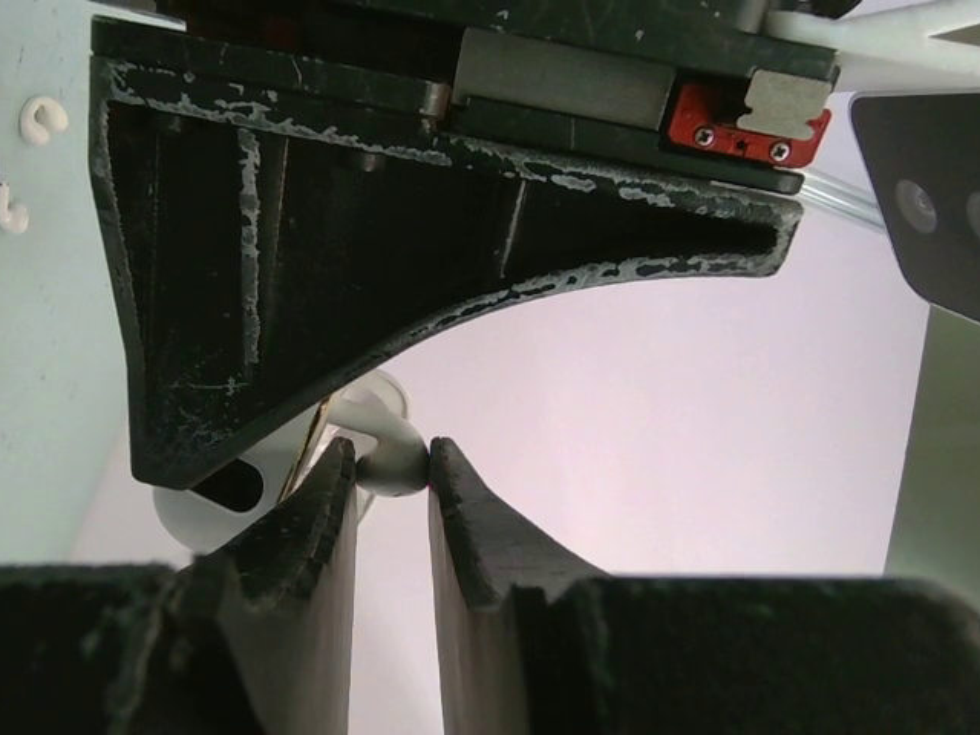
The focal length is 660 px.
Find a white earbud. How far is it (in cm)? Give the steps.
Location: (43, 118)
Opposite edges: (20, 134), (61, 104)
Apparent size = sqrt((61 - 20)^2 + (134 - 104)^2) = 51 px
Real size: about 2.8 cm
Distance from the camera = focal length * real size / apparent size = 660 * 2.8 / 51 = 36.2 cm
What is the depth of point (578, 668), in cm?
3.3
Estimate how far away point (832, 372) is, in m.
0.848
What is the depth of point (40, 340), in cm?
47.0
